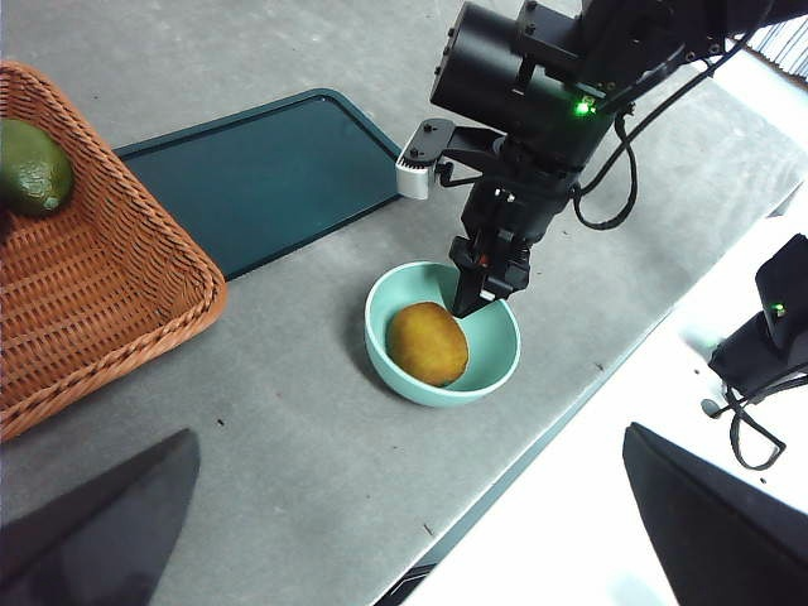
Q1. Please say distance from gripper finger tip until the golden fruit at pixel <428, 342>.
A1. 298mm.

